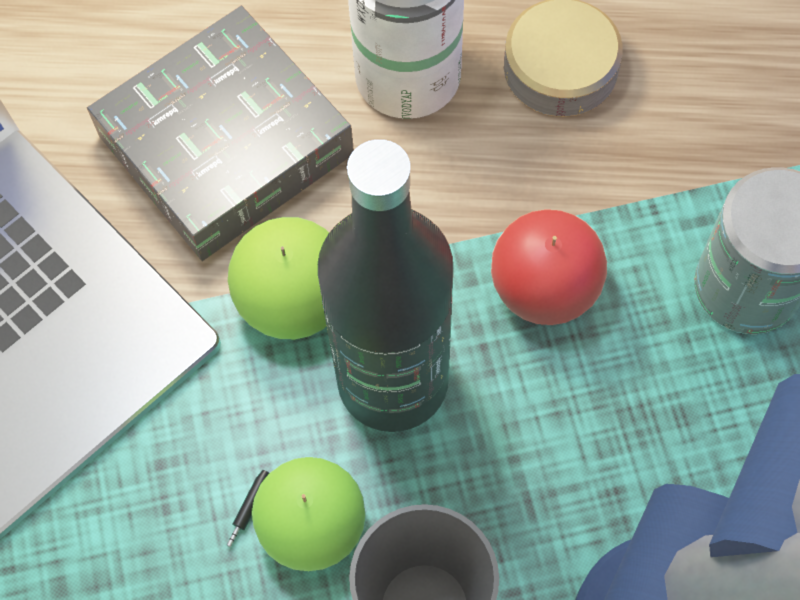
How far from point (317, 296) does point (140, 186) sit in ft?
0.611

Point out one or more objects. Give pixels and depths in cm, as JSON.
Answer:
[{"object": "bottle", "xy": [387, 296], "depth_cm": 73.9}, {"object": "box", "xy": [222, 131], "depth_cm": 97.1}]

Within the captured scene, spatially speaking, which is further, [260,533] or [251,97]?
[251,97]

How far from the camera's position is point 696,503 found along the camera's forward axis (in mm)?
745

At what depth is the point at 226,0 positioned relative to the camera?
41.92 inches

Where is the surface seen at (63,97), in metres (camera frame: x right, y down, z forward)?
(-0.251, -0.151, 1.034)

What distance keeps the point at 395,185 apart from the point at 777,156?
0.443m

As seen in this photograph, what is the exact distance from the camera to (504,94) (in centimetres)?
102.8

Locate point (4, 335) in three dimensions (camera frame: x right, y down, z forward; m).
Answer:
(-0.270, 0.024, 0.946)

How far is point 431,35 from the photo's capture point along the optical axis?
0.922 m

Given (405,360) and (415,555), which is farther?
(415,555)

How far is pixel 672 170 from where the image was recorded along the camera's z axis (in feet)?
3.284

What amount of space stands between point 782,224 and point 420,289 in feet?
0.846

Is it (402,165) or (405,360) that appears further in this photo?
(405,360)

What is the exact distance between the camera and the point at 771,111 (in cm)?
101.8

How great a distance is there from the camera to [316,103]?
0.978 m

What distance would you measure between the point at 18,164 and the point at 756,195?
0.516 m

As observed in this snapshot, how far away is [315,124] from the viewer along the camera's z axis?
97.2 cm
